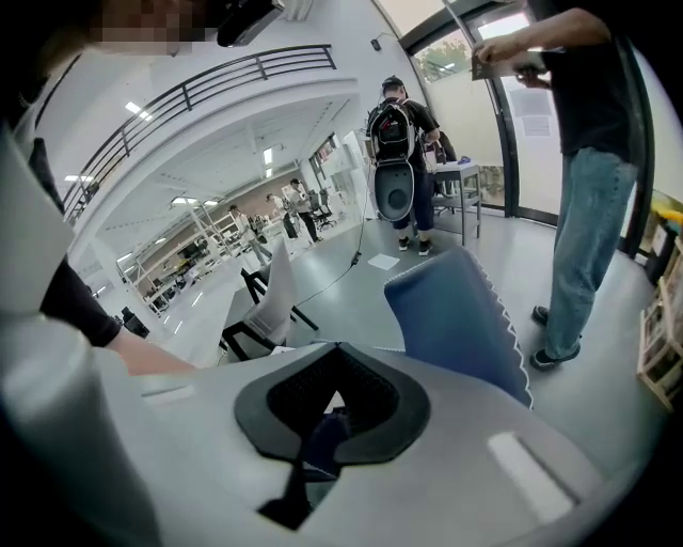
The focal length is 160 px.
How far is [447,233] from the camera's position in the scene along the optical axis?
1710mm

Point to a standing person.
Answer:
(588,172)

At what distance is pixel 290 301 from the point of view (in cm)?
66.5

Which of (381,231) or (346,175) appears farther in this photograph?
(346,175)

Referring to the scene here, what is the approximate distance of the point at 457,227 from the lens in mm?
1494

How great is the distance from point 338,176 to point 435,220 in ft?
8.183

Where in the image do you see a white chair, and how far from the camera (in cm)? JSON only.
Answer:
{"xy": [271, 295], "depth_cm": 55.7}

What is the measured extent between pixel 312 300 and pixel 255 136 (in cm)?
378.1

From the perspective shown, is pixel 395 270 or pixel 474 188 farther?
pixel 474 188

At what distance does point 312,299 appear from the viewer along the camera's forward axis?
166.4 centimetres

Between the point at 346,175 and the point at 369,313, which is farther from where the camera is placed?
the point at 346,175

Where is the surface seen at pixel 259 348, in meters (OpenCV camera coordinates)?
(-0.381, 0.381, 0.675)

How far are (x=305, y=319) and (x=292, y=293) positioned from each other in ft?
1.684

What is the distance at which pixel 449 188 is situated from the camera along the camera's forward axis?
1.993m

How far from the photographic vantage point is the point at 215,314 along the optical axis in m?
0.413

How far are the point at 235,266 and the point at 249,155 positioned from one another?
14.111ft

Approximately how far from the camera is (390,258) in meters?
1.761

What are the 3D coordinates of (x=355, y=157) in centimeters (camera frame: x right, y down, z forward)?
(29.9, -213.5, 275.6)

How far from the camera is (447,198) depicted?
4.806 feet
